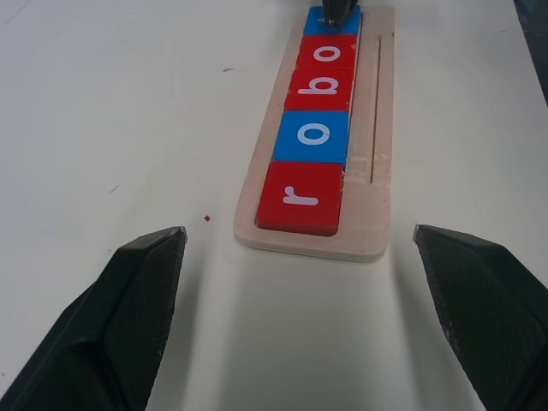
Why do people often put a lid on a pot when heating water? A lid keeps the heat in, so the water boils faster.
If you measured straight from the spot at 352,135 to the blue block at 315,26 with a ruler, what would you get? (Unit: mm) 83mm.
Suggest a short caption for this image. Lettered tiles in a wooden tray
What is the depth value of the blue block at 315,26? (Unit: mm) 184mm.
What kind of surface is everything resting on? It is a plain white surface with a few small specks and marks on it.
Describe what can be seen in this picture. A light wooden tray holding a row of red and blue tiles with white lowercase letters sits on a white surface. Two dark gripper fingers reach in from the lower left and lower right. Another dark object touches the far end of the tray, and a few small specks are scattered on the surface.
